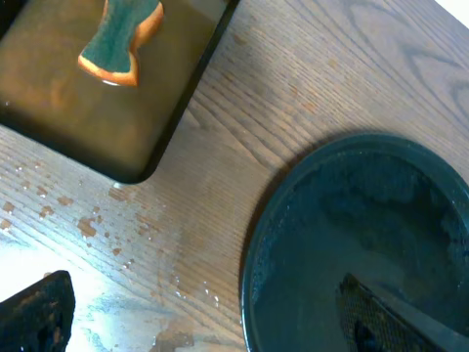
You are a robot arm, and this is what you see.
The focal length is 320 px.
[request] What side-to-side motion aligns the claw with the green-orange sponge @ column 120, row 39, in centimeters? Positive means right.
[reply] -8.0
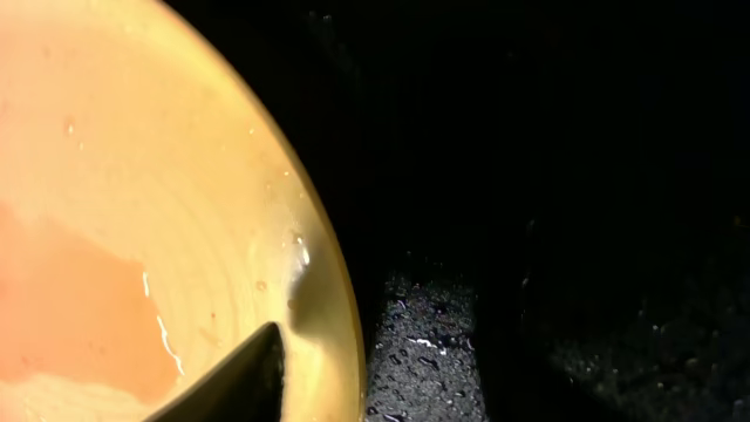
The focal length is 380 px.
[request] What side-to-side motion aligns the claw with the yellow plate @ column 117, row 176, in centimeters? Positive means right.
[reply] -6.9
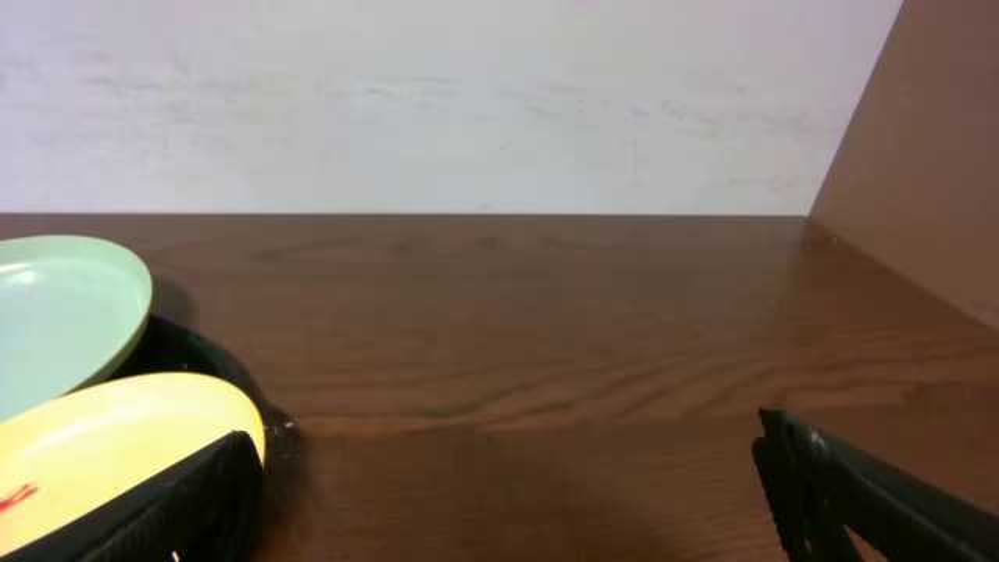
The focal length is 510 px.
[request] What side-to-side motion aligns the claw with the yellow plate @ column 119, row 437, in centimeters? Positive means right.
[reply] -20.8
